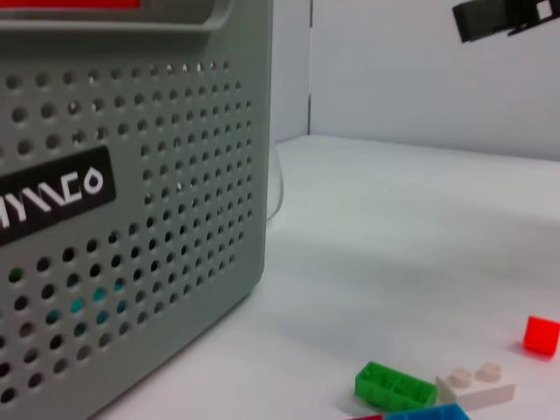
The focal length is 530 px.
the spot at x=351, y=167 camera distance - 25.7 inches
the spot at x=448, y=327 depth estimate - 11.9 inches
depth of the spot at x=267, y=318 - 12.2 inches
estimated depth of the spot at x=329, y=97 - 32.7 inches
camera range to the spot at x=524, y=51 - 27.1 inches
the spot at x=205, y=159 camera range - 9.9 inches
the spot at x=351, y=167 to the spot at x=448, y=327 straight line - 14.6 inches
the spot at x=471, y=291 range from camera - 13.6 inches
